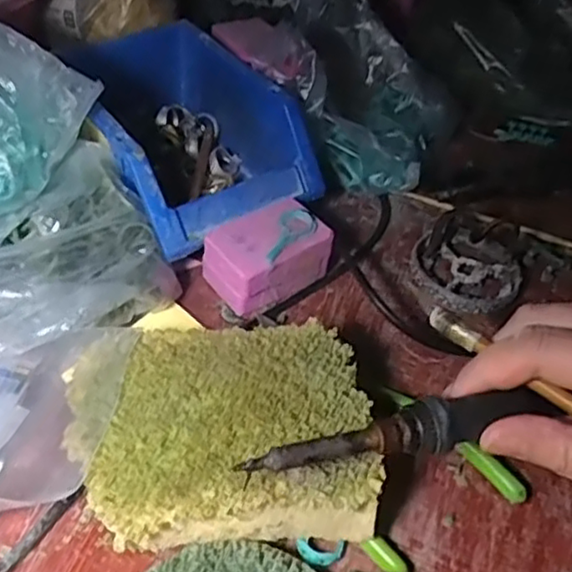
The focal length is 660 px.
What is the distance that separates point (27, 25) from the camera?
550 mm

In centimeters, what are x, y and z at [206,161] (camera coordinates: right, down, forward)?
(-5.9, -9.2, 47.9)

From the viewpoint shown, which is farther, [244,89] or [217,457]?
[244,89]

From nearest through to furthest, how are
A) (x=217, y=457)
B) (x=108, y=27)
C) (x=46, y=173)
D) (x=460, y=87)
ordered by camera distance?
(x=217, y=457), (x=46, y=173), (x=108, y=27), (x=460, y=87)

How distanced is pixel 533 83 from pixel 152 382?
0.40m

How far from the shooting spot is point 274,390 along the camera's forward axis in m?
0.30

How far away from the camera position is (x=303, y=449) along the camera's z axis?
0.25 metres

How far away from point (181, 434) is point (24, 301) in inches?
4.22

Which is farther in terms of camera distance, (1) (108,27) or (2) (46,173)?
(1) (108,27)

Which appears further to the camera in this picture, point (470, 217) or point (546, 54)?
point (546, 54)

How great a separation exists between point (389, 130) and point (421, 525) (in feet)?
0.96

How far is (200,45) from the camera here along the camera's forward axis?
1.589 ft

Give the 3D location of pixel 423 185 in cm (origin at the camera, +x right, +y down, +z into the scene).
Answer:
(10.4, -7.6, 49.5)

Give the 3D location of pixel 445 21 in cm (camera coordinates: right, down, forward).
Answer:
(13.5, -22.4, 54.7)

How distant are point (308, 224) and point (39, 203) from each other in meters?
0.16

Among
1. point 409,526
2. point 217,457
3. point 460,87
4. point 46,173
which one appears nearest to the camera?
point 217,457

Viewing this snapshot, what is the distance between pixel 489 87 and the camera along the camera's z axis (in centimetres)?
54.5

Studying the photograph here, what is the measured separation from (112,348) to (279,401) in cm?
9.0

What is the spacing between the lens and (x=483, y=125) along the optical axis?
562 mm

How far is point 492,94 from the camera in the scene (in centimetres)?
54.8

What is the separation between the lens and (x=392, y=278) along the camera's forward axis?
17.04 inches

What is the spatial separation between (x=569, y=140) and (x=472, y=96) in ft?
0.29

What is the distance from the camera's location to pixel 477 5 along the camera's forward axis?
0.53m
